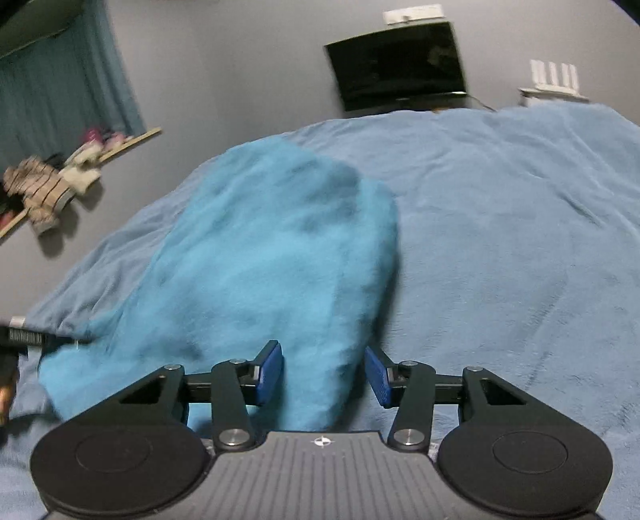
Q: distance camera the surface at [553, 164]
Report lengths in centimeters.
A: 45
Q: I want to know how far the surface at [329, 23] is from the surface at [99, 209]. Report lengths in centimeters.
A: 205
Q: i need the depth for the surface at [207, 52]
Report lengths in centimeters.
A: 201
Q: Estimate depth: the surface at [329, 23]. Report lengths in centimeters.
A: 154
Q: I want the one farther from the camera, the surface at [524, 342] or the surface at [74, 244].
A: surface at [74, 244]
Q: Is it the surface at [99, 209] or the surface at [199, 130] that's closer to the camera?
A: surface at [99, 209]
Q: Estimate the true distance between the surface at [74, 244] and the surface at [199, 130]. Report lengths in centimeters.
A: 139
